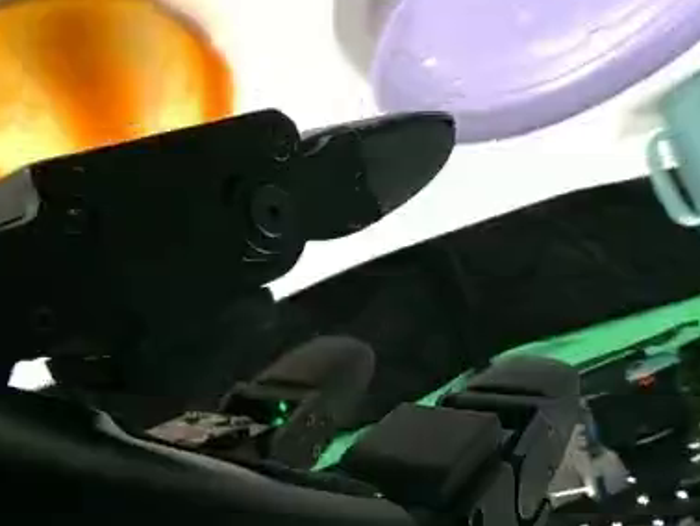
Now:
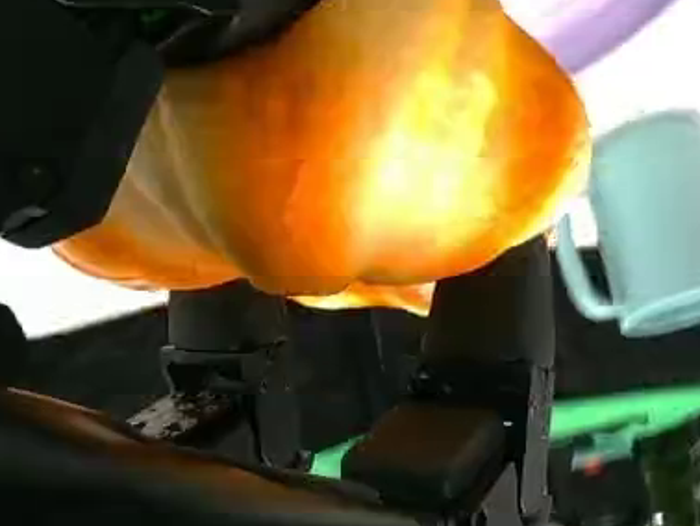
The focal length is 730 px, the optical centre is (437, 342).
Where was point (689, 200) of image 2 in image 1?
out of view
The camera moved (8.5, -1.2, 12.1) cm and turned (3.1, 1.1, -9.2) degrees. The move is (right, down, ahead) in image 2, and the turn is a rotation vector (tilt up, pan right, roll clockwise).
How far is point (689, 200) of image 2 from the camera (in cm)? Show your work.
Match in image 1: out of view, so can't triangulate
Depth ≈ 35.0 cm
